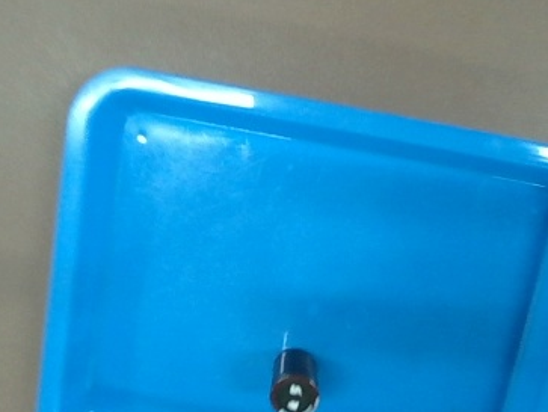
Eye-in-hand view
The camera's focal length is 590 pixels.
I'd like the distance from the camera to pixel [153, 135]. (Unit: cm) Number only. 37.8
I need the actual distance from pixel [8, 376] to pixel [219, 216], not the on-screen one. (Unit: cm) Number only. 18.9
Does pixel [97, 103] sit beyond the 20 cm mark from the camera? Yes
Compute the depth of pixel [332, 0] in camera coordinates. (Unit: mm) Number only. 365
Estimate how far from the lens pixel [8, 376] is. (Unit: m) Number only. 0.404
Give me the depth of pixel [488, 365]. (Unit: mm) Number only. 389
